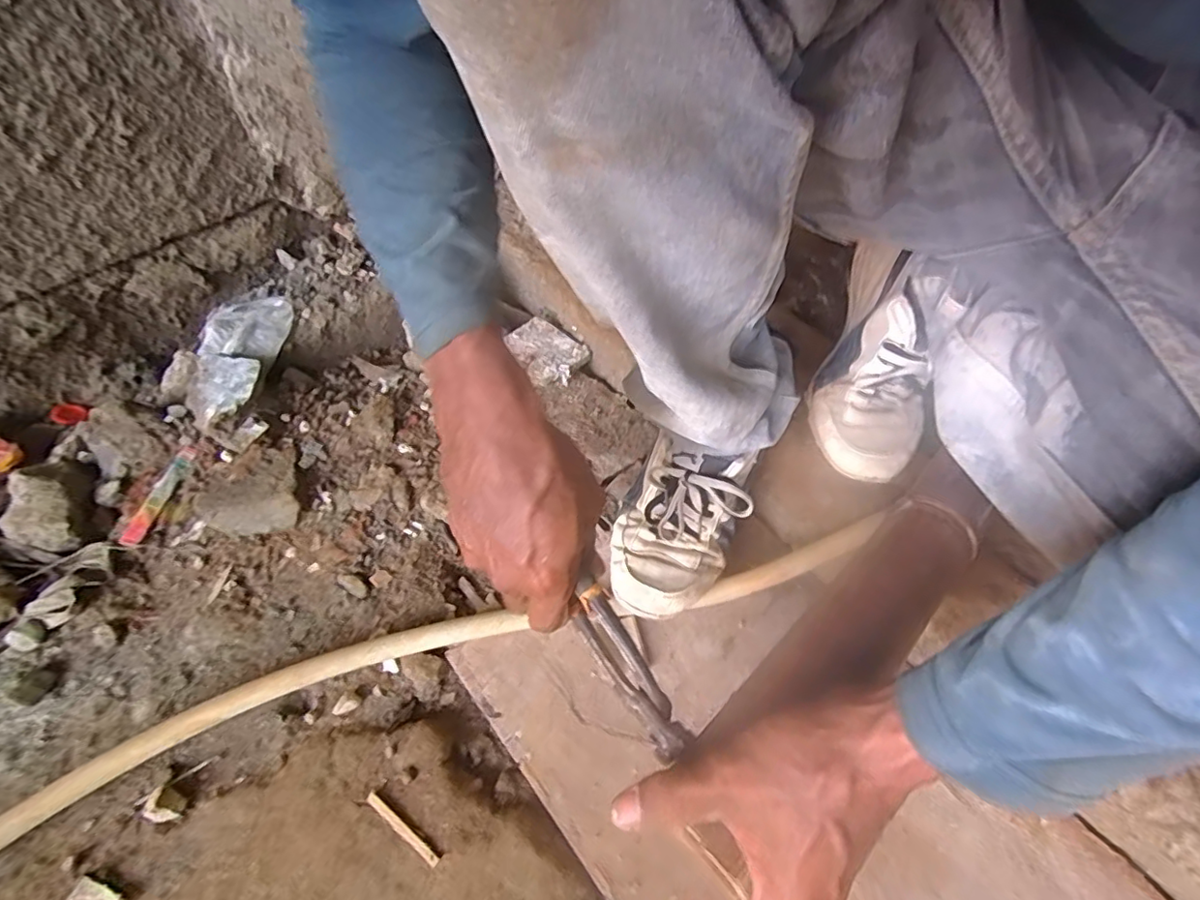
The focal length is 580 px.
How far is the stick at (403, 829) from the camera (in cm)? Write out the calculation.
Edges: (368, 794), (438, 864)
True size: about 6.7 cm
Size in the image = sqrt((438 - 368)^2 + (864 - 794)^2) = 99 px
Depth = focal length * true size / size in the image = 580 * 6.7 / 99 = 39.3 cm
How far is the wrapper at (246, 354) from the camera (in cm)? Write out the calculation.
Edges: (275, 295), (199, 428)
True size: about 15.8 cm
Size in the image = sqrt((275 - 199)^2 + (428 - 295)^2) = 153 px
Depth = focal length * true size / size in the image = 580 * 15.8 / 153 = 59.9 cm
